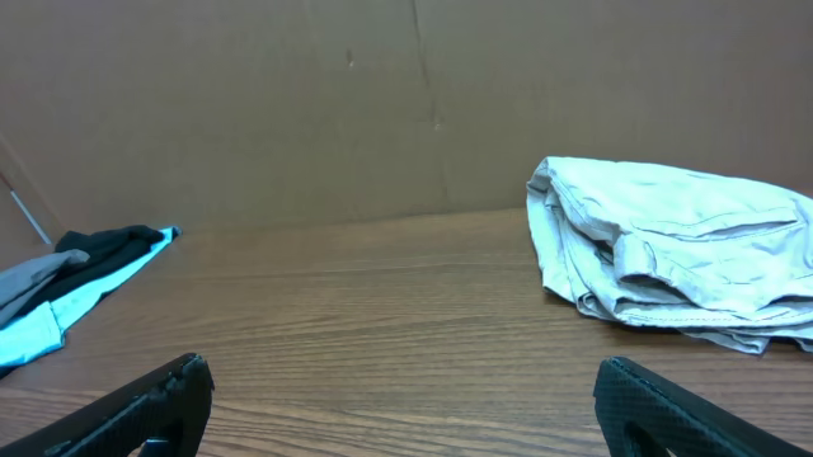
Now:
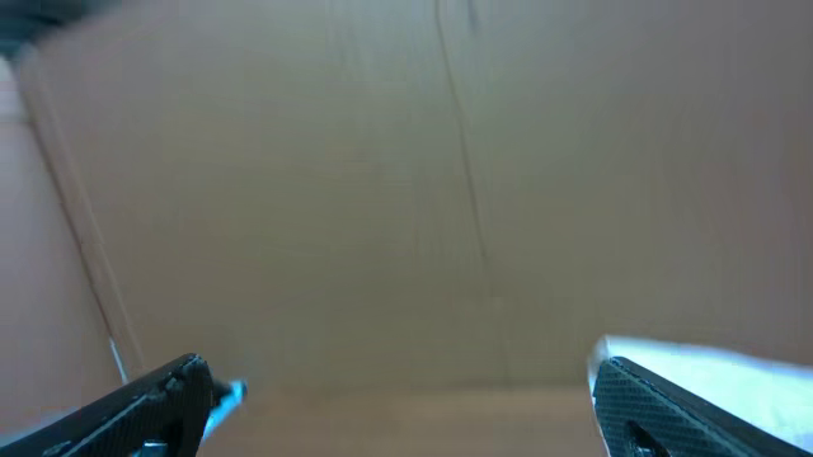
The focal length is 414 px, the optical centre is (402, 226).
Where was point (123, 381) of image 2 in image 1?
[41, 236]
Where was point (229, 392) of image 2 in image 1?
[159, 239]
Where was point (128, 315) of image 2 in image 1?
[22, 161]
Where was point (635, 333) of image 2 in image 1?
[576, 152]
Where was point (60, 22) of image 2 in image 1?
out of view
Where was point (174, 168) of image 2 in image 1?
out of view
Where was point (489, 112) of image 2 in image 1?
out of view
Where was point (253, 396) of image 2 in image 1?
[183, 238]
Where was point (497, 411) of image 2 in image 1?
[434, 234]
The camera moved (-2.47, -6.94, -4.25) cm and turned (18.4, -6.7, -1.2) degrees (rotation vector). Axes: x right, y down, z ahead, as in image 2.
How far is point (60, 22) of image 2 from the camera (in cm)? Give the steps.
Same point in image 1: out of view, so can't triangulate
Estimated depth ≈ 80.0 cm
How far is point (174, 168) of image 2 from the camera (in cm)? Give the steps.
Same point in image 1: out of view, so can't triangulate
Estimated depth ≈ 78.2 cm
